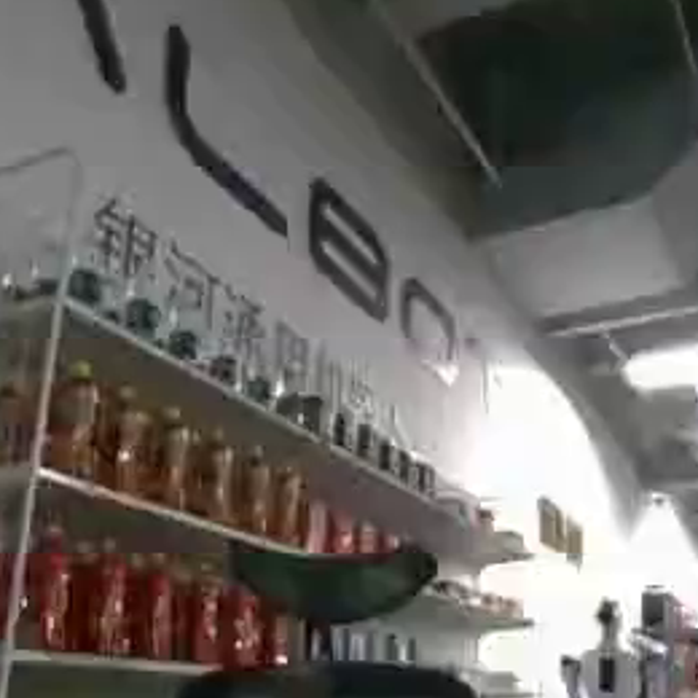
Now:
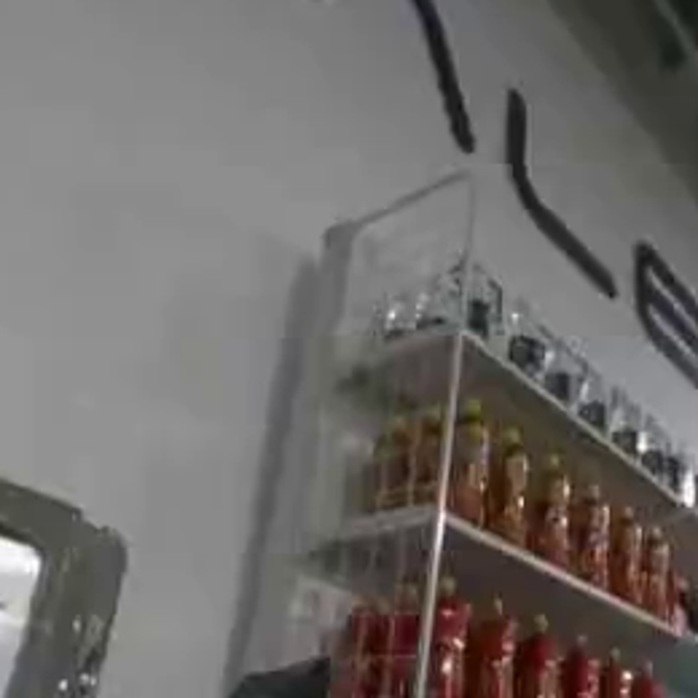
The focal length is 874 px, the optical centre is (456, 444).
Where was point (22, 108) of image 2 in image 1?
out of view
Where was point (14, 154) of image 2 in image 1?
out of view
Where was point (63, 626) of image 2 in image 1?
out of view
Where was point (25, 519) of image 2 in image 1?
out of view
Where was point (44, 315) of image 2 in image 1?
out of view
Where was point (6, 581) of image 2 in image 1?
out of view
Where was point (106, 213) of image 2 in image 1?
out of view
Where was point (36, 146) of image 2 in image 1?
out of view
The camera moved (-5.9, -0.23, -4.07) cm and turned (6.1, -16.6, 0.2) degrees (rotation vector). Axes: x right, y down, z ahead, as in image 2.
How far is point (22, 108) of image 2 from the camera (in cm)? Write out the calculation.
Same point in image 1: out of view, so can't triangulate
Estimated depth ≈ 83.5 cm
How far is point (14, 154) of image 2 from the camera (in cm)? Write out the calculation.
Same point in image 1: out of view, so can't triangulate
Estimated depth ≈ 81.8 cm
